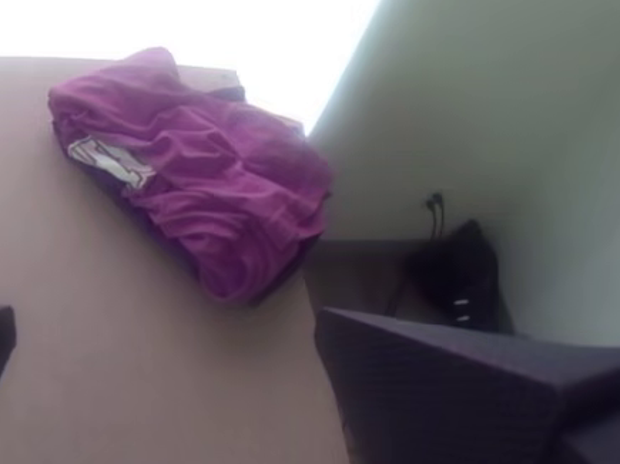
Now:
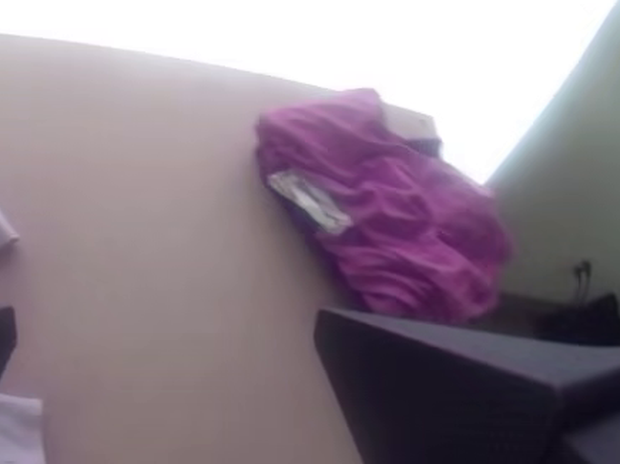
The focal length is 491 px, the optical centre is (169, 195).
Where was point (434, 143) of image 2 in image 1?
[236, 90]
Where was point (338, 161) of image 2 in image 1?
[131, 117]
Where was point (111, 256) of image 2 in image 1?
out of view
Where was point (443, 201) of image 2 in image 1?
[247, 136]
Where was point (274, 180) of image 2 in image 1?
[73, 149]
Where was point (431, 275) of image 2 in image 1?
[242, 204]
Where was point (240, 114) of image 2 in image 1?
[32, 94]
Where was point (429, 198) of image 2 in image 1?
[231, 135]
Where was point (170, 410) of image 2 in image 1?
[11, 396]
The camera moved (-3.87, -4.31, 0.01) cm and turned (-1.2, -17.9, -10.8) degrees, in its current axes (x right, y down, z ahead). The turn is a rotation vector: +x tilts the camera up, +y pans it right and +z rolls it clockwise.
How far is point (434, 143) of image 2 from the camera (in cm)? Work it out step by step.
Match in image 1: (236, 90)
Lens distortion: too large to triangulate
Depth ≈ 51.6 cm
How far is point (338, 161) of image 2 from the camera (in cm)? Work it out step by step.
Match in image 1: (131, 117)
Lens distortion: too large to triangulate
Depth ≈ 44.7 cm
